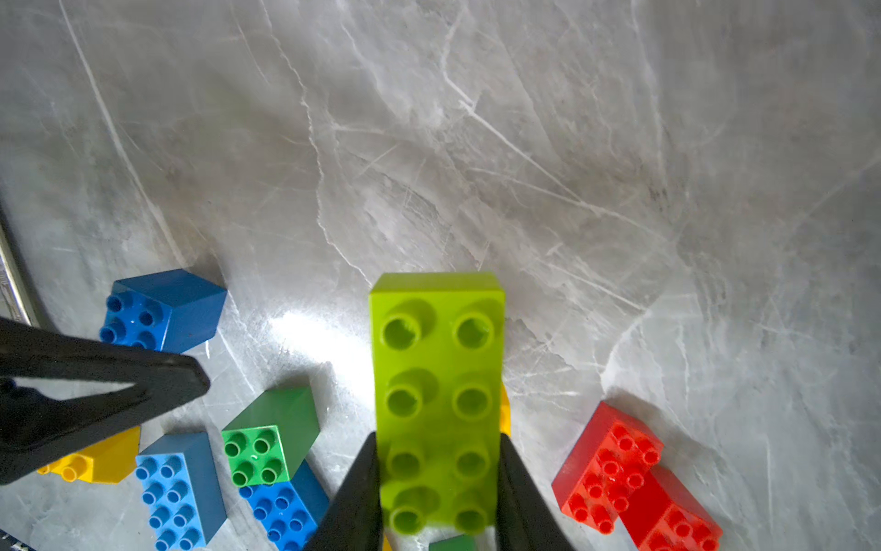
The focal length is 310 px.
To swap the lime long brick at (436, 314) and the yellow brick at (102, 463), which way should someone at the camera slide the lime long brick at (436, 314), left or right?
left
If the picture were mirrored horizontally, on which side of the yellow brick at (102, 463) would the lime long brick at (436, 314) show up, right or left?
left
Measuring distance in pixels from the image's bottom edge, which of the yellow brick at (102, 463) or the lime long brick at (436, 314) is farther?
the lime long brick
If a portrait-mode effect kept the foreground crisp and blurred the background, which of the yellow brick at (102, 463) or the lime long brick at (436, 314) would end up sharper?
the lime long brick
